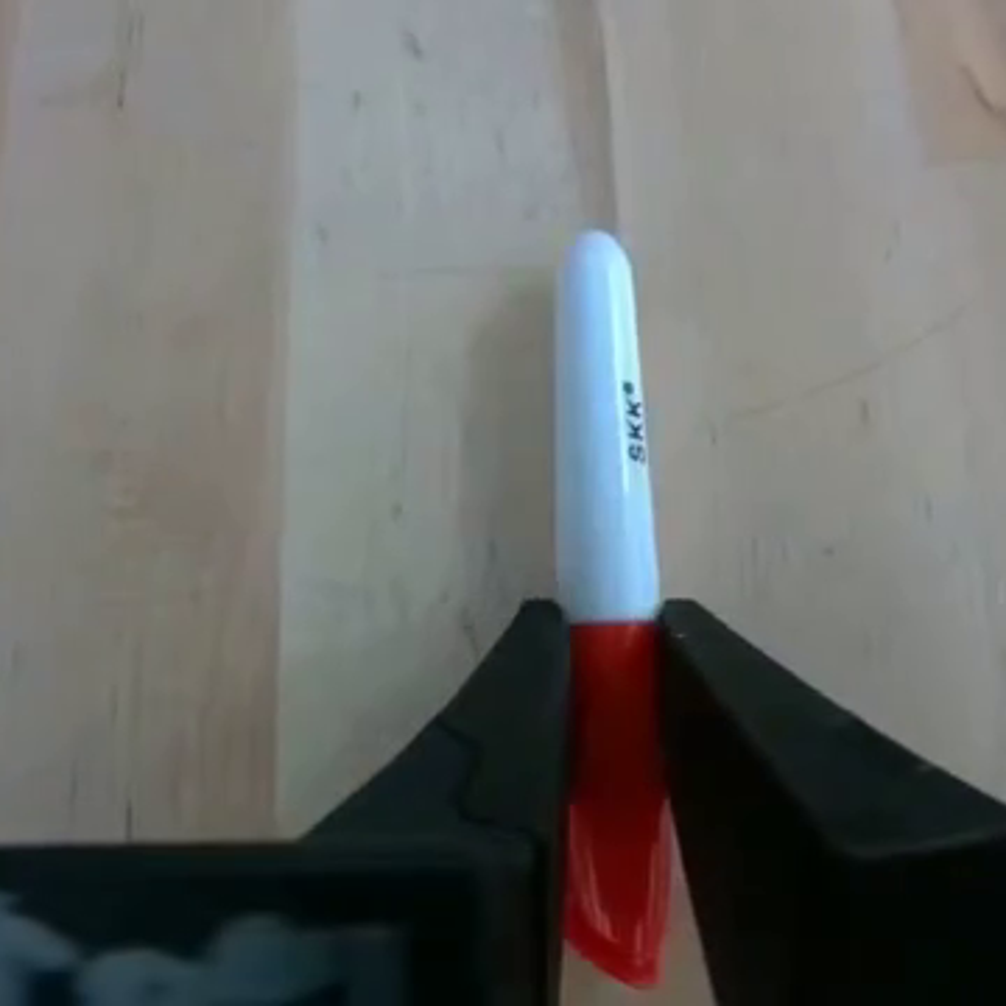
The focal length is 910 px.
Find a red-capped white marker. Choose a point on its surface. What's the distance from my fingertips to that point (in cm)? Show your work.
Where the fingertips would meet: pixel (628, 654), depth ≈ 10.9 cm
Red-capped white marker: pixel (607, 557), depth ≈ 10.0 cm
Ahead = object depth - fingertip depth = 10.0 - 10.9 = -0.9 cm
Right of the fingertips ≈ -0.3 cm
Down from the fingertips ≈ -1.2 cm
Distance = √(ahead² + right² + down²) = √((-0.9)² + (-0.3)² + (-1.2)²) = 1.5 cm
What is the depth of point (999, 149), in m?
0.115
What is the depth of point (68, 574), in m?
0.107
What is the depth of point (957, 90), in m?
0.117
